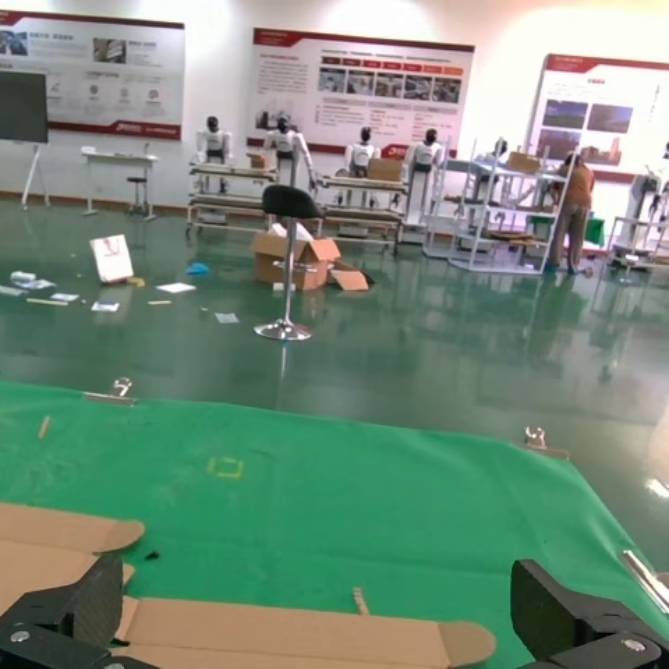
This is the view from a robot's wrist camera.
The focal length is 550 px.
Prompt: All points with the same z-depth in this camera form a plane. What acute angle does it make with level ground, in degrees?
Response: Around 72°.

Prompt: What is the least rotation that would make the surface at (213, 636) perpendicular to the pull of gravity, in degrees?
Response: Around 5°.

